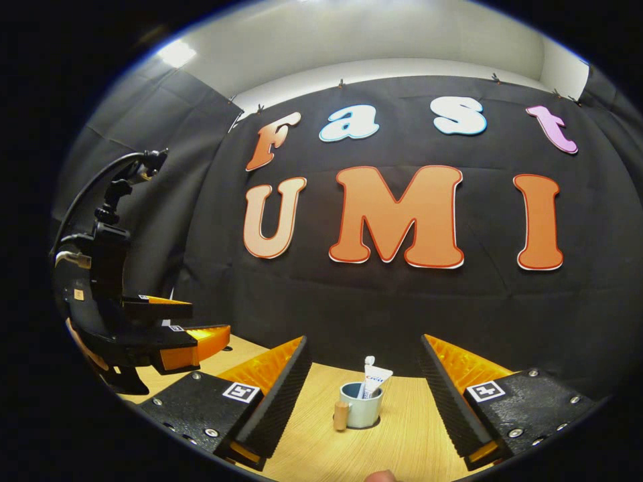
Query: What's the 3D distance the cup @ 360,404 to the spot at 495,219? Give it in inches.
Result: approx. 21.0 in
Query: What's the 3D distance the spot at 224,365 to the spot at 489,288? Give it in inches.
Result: approx. 28.3 in
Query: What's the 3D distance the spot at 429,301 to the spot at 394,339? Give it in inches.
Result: approx. 5.7 in
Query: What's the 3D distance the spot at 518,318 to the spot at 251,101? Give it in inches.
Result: approx. 69.0 in
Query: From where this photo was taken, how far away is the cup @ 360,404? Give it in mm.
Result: approx. 268 mm
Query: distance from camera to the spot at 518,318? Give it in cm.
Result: approx. 31.4 cm
